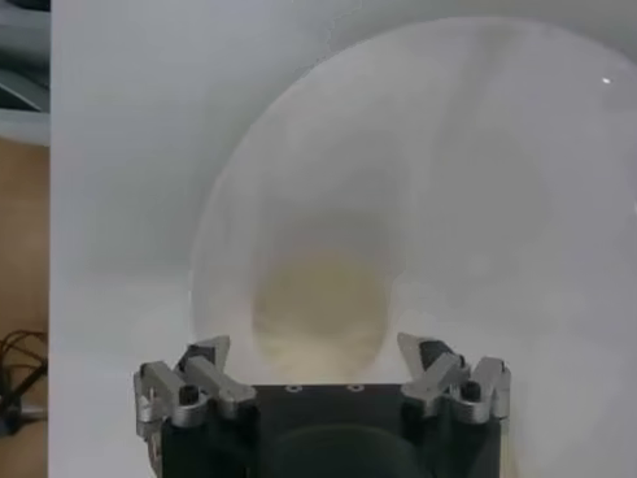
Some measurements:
(1) Pick the nearer of pixel [601, 122] and pixel [199, 411].
Solution: pixel [199, 411]
(2) how far is it pixel [584, 101] to pixel [306, 186]
I need it in metres. Leave out the unit.
Solution: 0.157
(3) How far away does pixel [624, 103] sit from the point where this was shot? I need it in metres. Leave out the unit.
Solution: 0.237
(4) Find the distance between pixel [584, 101] and the camera. I need it in metres. Leave out the unit.
Solution: 0.240
(5) What's the z-distance of pixel [544, 390] from the camera? I need it in metres. Leave out the unit.
Solution: 0.270
(6) depth from camera for pixel [86, 78]
I need it in metres. Leave out the unit.
Solution: 0.243
(7) What's the z-distance of pixel [306, 186] from the camera? I need it in metres. Leave out the unit.
Solution: 0.243
(8) Checking: how far is pixel [601, 122] from pixel [199, 411]? I need it in metres. Leave out the unit.
Solution: 0.252
